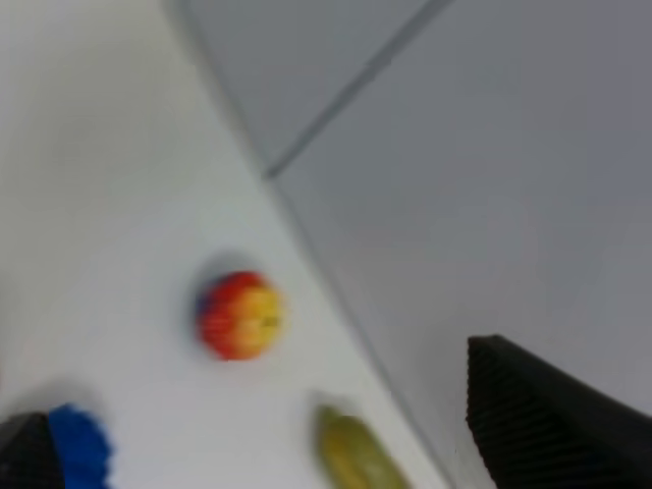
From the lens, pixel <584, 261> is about 39.6 centimeters away.
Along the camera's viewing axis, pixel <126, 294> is 41.7 centimeters out.
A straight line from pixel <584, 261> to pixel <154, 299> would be 28.6 centimeters long.
